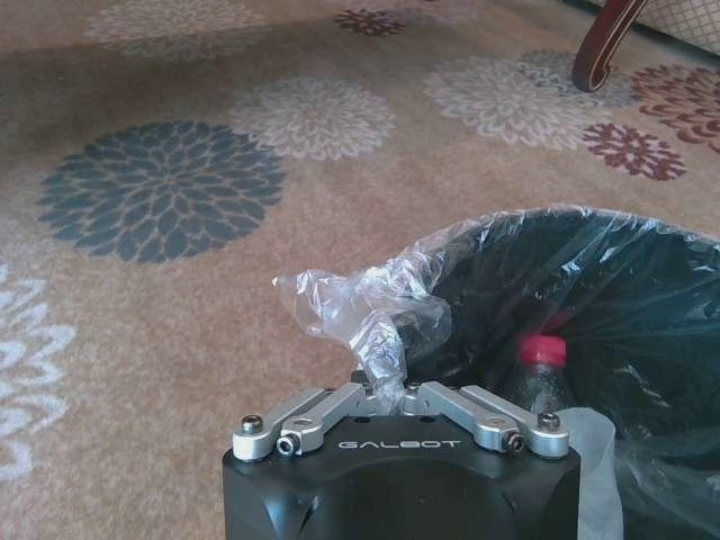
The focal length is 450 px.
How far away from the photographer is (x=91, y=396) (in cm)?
47.7

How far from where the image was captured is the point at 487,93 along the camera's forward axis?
1.06 metres

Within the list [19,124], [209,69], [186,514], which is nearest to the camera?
[186,514]

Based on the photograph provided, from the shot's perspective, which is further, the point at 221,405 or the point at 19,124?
the point at 19,124

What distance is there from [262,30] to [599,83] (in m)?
0.89

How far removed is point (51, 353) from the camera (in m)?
0.51

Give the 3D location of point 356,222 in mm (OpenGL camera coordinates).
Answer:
(-11, 86, -706)

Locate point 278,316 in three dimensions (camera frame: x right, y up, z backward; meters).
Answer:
(-0.109, -0.051, -0.572)

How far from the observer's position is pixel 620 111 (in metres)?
1.07

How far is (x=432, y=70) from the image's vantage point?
1.11m

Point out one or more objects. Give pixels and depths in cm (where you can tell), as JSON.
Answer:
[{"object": "curved table leg", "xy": [602, 46], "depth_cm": 103.3}, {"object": "bin", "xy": [608, 305]}, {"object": "red cap", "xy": [542, 352]}]

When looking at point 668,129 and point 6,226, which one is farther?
point 668,129

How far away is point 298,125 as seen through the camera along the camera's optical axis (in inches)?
34.73

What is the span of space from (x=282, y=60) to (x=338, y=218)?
58.5 centimetres

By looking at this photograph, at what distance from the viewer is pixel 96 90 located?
89.7cm

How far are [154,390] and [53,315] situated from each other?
0.575ft

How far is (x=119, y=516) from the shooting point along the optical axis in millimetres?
405

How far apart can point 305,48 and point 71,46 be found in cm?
54.0
